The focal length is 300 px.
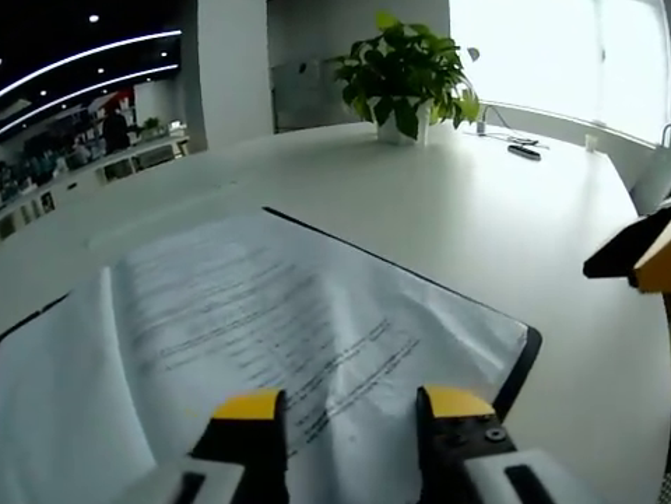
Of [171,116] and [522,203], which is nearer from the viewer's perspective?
[522,203]

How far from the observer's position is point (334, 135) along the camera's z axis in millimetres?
920

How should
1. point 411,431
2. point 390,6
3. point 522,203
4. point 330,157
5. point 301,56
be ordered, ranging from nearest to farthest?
point 411,431
point 522,203
point 330,157
point 390,6
point 301,56

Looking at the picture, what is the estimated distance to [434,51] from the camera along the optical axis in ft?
1.85

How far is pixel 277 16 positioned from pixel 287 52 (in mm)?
686

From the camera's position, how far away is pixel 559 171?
1.715 ft

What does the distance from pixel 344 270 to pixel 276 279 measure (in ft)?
0.16

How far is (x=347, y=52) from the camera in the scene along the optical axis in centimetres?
249.1

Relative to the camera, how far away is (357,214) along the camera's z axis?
31.4cm

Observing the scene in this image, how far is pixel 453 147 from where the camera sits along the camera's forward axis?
27.09 inches

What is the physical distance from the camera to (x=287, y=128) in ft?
11.29

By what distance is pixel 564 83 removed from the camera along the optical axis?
1.31 meters

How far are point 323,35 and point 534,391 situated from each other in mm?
3501

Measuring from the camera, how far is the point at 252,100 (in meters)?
2.50

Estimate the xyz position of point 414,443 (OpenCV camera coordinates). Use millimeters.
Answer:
(29, 74, 93)

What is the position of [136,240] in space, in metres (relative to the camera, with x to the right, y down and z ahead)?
(-0.249, -0.016, 0.307)

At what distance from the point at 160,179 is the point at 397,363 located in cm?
69.3

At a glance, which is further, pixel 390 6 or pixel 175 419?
pixel 390 6

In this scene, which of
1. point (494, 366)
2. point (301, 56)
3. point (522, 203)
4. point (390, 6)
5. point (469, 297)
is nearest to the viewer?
point (494, 366)

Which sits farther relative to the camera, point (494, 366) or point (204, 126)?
point (204, 126)

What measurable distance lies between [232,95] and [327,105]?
105.3 cm

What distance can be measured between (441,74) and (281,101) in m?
3.04

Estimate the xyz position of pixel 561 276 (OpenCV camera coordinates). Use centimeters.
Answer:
(18.6, 1.9, 19.0)
